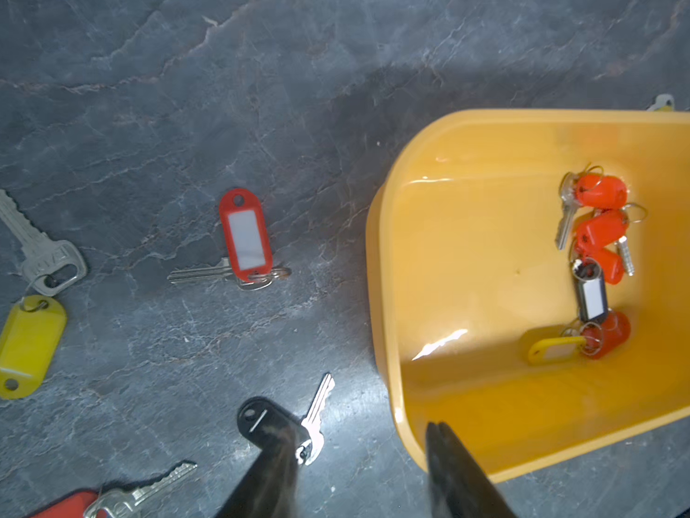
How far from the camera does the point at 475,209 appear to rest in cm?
20.4

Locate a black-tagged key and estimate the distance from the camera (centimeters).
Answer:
(261, 420), 18.3 centimeters

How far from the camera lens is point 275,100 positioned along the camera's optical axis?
0.178 metres

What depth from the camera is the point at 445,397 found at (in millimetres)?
200

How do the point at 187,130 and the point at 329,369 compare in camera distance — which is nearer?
the point at 187,130

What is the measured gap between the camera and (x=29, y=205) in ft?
0.515

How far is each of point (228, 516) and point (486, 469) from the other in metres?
0.136

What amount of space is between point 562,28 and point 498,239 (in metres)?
0.152

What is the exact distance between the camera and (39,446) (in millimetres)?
163

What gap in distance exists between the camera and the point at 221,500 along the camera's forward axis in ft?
0.603

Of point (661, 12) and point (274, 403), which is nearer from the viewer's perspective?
point (274, 403)

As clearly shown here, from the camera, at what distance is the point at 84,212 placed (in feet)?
0.531

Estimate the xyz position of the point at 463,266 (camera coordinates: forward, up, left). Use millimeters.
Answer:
(205, -5, -80)

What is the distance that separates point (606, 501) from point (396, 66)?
0.365m

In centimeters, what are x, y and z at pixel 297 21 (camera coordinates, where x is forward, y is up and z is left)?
(17.7, 12.6, 2.6)

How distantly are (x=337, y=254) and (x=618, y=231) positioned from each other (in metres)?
0.212

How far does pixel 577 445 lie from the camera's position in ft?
0.504
